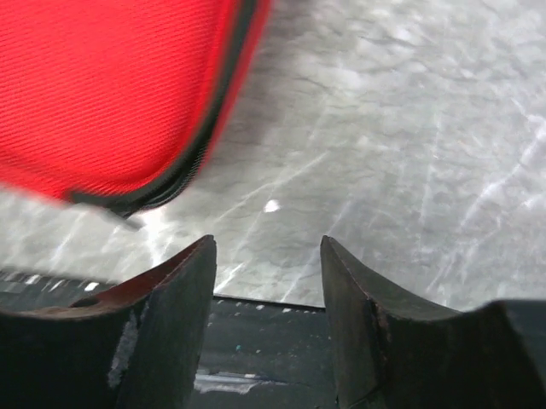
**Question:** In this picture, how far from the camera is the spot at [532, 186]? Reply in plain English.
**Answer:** 26.5 cm.

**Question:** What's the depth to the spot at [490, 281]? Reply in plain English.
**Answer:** About 27.7 cm from the camera.

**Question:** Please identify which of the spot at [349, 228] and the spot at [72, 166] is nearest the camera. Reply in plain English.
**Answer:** Closer: the spot at [72, 166]

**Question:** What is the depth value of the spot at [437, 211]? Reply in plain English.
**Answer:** 25.8 cm from the camera.

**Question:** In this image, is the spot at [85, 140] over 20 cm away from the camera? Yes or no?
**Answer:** no

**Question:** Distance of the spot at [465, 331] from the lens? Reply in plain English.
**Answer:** 4.1 cm or so.

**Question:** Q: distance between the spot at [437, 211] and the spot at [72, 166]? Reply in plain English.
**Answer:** Somewhere around 24.1 cm.

